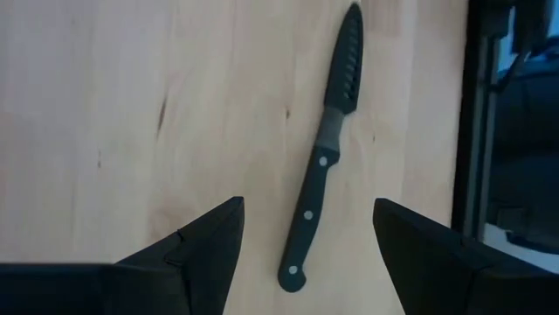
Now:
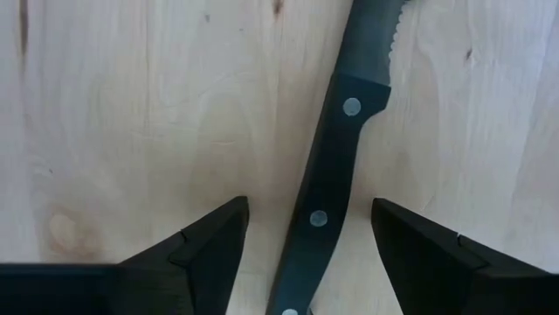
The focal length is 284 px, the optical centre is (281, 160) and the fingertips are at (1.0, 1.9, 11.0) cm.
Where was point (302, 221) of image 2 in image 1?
[297, 217]
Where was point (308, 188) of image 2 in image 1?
[301, 200]
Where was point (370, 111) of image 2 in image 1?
[331, 163]
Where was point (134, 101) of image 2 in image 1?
[214, 153]
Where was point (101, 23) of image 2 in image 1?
[202, 116]
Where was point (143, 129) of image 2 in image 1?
[218, 167]
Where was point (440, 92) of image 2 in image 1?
[362, 155]
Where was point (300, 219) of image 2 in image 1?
[296, 216]
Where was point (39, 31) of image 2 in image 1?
[169, 120]
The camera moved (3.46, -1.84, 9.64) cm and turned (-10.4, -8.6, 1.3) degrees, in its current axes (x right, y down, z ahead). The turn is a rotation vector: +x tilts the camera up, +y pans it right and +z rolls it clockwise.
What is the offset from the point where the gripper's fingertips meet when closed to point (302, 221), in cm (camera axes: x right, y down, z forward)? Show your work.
In image 1: (297, 217)
Lens distortion: small
Corrected for the turn = (297, 217) rotated by (10.4, 8.6, -1.3) degrees = (341, 164)
Disparity in y = 164 - 221 = -57 px
Pixels from centre = 164 - 160 = 4 px
Depth = (focal length * move down - pixels from centre * move ahead) / disparity = (284 * (-1.84) - 4 * 9.64) / (-57) = (-522.56 - 38.56) / (-57) = -561.12 / (-57) = 9.8 cm
Right of the camera = (x - centre x) * depth / focal length = (302 - 281) * 9.8 / 284 = 0.7 cm
Down from the camera = (y - centre y) * depth / focal length = (221 - 160) * 9.8 / 284 = 2.1 cm
Offset = (right, down, depth) - fingertips = (0.7, 2.1, 9.8) - (1.0, 1.9, 11.0) = (-0.3, 0.2, -1.2) cm
Between the fingers? yes
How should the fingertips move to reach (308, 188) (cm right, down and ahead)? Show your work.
In image 1: (301, 200)
Lens distortion: small
Corrected for the turn = (301, 200) rotated by (10.4, 8.6, -1.3) degrees = (345, 147)
Disparity in y = 147 - 188 = -41 px
Pixels from centre = 147 - 160 = -13 px
Depth = (focal length * move down - pixels from centre * move ahead) / disparity = (284 * (-1.84) - (-13) * 9.64) / (-41) = (-522.56 - (-125.32)) / (-41) = -397.24 / (-41) = 9.7 cm
Right of the camera = (x - centre x) * depth / focal length = (308 - 281) * 9.7 / 284 = 0.9 cm
Down from the camera = (y - centre y) * depth / focal length = (188 - 160) * 9.7 / 284 = 1.0 cm
Offset = (right, down, depth) - fingertips = (0.9, 1.0, 9.7) - (1.0, 1.9, 11.0) = (-0.1, -0.9, -1.3) cm
Between the fingers? maybe
